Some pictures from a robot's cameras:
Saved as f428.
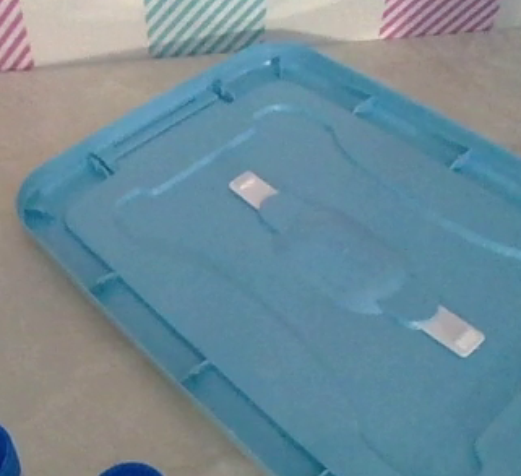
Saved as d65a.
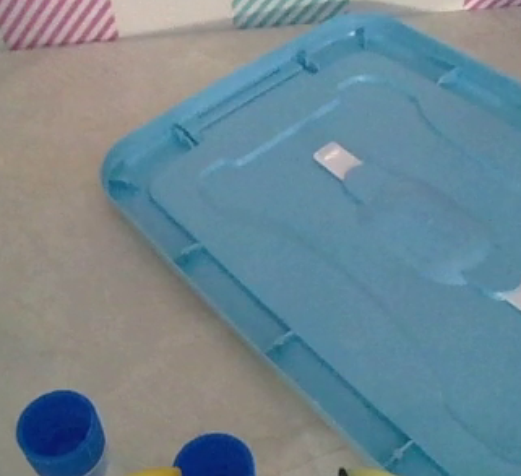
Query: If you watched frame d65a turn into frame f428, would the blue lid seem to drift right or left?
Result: left
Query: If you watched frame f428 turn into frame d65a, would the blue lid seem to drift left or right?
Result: right
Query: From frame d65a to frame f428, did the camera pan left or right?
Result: right
